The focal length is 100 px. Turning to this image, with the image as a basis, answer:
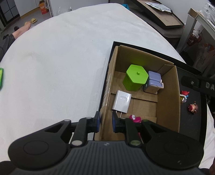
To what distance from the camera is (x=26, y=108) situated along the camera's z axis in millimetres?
218

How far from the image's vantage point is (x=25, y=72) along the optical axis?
0.864 feet

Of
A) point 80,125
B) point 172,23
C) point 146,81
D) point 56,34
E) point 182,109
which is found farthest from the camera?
point 172,23

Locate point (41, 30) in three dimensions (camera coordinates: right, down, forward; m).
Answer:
(-0.324, -0.294, 0.352)

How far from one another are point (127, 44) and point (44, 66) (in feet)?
0.90

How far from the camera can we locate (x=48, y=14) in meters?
1.16

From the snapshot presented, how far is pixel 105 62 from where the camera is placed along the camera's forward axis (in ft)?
0.95

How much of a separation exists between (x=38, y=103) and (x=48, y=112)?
1.74 inches

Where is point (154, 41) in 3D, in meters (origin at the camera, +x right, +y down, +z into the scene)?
(0.202, -0.198, 0.348)

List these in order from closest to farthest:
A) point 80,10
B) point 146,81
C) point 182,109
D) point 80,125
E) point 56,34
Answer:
point 80,125, point 146,81, point 182,109, point 56,34, point 80,10

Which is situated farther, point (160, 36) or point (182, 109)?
point (160, 36)

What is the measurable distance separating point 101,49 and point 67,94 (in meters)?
0.18

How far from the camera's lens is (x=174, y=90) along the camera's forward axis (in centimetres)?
18.2

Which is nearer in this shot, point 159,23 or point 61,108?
point 61,108

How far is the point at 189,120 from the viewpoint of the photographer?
239 mm

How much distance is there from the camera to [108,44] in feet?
1.05

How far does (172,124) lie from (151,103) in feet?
0.30

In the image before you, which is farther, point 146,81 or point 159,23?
point 159,23

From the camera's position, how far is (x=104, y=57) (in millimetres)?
297

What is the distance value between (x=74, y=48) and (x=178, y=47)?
0.66 meters

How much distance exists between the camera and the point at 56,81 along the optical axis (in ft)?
0.84

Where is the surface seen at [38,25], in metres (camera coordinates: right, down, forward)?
(-0.377, -0.353, 0.370)

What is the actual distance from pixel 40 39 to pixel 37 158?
458 millimetres
